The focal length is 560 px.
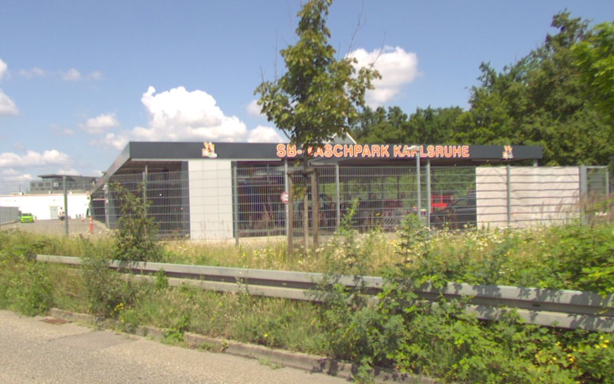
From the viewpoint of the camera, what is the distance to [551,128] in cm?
3345

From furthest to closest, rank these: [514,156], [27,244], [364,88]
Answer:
[514,156] → [27,244] → [364,88]

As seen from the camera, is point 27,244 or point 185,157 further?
point 185,157

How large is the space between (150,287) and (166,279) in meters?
0.28

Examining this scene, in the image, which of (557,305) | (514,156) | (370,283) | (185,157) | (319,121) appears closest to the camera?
(557,305)

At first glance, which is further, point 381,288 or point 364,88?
point 364,88

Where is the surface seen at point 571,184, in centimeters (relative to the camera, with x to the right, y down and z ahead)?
(728, -20, 1632)

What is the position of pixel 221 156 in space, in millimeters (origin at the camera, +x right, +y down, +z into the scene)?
(-3394, -1384, 21846)

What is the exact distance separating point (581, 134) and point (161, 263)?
94.3 ft

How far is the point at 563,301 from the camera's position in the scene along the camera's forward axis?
4705 millimetres

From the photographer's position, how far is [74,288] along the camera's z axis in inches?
321

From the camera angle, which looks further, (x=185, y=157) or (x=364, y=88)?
(x=185, y=157)

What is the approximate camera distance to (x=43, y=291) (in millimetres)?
8495

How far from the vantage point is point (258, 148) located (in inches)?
881

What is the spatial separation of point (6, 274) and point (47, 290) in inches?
60.1

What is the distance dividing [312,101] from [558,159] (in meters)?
25.9

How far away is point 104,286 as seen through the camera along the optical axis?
309 inches

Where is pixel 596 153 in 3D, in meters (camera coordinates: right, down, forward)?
(15.06, -1.93, 31.01)

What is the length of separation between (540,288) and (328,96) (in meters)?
4.76

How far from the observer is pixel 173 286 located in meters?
7.27

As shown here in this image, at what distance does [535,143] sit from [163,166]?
2219 centimetres

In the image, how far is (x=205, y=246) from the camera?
468 inches

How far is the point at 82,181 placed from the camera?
14.2 meters
